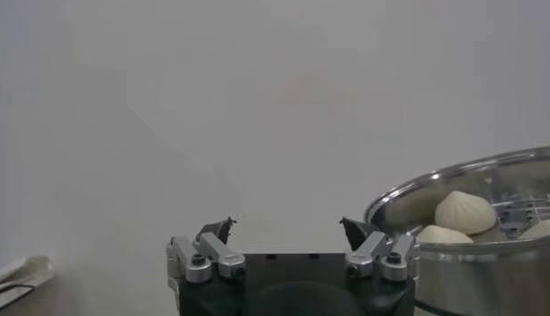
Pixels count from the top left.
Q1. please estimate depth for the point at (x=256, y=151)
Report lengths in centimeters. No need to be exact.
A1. 64 cm

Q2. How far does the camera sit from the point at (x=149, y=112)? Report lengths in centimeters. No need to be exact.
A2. 62 cm

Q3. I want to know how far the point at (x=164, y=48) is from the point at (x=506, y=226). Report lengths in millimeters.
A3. 664 mm

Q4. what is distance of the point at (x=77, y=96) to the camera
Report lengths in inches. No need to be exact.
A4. 24 in

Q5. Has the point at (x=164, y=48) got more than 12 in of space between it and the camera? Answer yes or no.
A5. yes

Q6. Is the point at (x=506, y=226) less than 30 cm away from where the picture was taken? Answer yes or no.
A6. no

